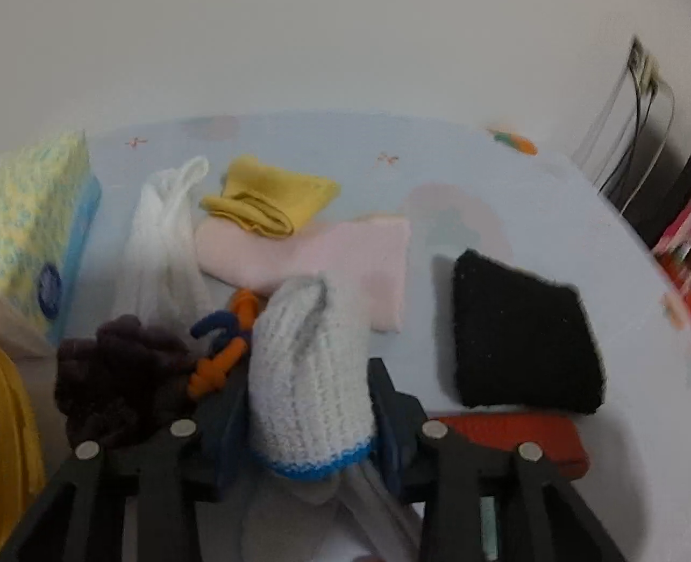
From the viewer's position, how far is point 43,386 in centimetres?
9.0

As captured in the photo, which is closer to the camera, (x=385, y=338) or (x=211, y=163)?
(x=385, y=338)

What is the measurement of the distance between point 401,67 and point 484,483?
1.152ft

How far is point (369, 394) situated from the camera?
9.0 centimetres

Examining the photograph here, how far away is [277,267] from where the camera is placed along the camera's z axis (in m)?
0.143

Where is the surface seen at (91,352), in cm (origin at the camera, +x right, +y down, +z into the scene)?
(-7.5, 2.2, 7.6)

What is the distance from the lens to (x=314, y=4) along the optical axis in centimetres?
21.1

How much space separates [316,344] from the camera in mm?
88

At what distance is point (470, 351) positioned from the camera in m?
0.133

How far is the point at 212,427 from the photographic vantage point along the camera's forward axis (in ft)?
0.235

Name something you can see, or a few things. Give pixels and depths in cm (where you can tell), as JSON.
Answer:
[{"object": "flat pink cloth", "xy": [318, 255], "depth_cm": 14.3}, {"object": "white knitted glove", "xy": [308, 358], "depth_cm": 8.6}, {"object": "tissue pack", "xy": [6, 235]}, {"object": "black cloth", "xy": [523, 337], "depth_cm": 13.7}, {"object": "yellow cloth", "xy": [270, 202], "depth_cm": 15.0}, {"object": "white mesh cloth", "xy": [162, 251]}]

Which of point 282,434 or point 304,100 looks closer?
point 282,434

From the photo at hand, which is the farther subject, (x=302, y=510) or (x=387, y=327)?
(x=387, y=327)

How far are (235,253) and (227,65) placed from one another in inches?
7.97

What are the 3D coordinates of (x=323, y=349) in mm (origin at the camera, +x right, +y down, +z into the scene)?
(-6, 18, 88)

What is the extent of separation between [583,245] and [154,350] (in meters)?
0.327

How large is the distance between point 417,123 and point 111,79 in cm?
31.2

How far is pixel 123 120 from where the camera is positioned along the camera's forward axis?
0.229 m
